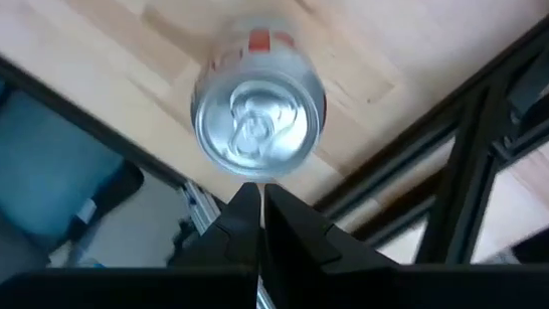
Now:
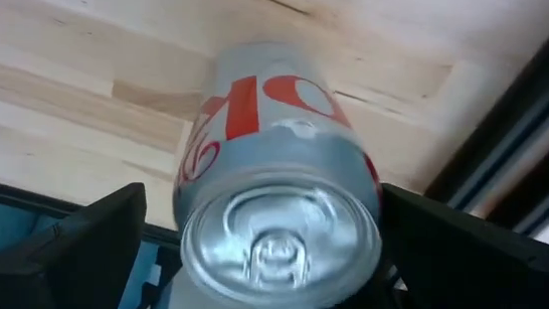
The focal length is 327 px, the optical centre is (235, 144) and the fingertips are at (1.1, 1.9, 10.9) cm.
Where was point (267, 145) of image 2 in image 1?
[273, 59]
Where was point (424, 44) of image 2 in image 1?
[380, 62]
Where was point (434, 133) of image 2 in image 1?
[369, 132]
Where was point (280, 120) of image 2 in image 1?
[282, 49]
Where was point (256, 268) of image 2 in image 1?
[237, 140]
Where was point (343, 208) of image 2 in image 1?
[303, 113]
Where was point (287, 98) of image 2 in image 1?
[288, 43]
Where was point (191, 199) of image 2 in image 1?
[213, 80]
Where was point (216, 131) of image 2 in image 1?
[241, 45]
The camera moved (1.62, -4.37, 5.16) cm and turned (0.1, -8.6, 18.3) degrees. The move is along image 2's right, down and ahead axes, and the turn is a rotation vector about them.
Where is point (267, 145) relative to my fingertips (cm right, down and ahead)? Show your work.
Same point in image 1: (273, 59)
Lens distortion: small
Corrected for the turn = (273, 59) rotated by (-0.1, 8.6, -18.3) degrees = (294, 42)
Parallax in y = 42 - 145 = -103 px
Pixels from centre = 42 - 144 = -102 px
Depth = (focal length * move down - pixels from centre * move ahead) / parallax = (327 * (-4.37) - (-102) * 5.16) / (-103) = (-1428.99 - (-526.32)) / (-103) = -902.67 / (-103) = 8.8 cm
Right of the camera = (x - centre x) * depth / focal length = (267 - 235) * 8.8 / 327 = 0.9 cm
Down from the camera = (y - centre y) * depth / focal length = (145 - 144) * 8.8 / 327 = 0.0 cm
Offset = (right, down, depth) - fingertips = (0.9, 0.0, 8.8) - (1.1, 1.9, 10.9) = (-0.2, -1.9, -2.1) cm
Is that point where the fingertips would close? no
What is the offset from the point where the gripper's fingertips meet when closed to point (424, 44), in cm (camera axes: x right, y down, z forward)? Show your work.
Same point in image 1: (380, 62)
Lens distortion: small
Corrected for the turn = (380, 62) rotated by (-0.1, 8.6, -18.3) degrees = (405, 4)
Parallax in y = 4 - 44 = -40 px
Pixels from centre = 4 - 144 = -140 px
Depth = (focal length * move down - pixels from centre * move ahead) / parallax = (327 * (-4.37) - (-140) * 5.16) / (-40) = (-1428.99 - (-722.4)) / (-40) = -706.59 / (-40) = 17.7 cm
Right of the camera: about 10.4 cm
Down from the camera: about -5.4 cm
Offset = (right, down, depth) - fingertips = (10.4, -5.4, 17.7) - (1.1, 1.9, 10.9) = (9.3, -7.3, 6.8) cm
Is that point where the fingertips would close? no
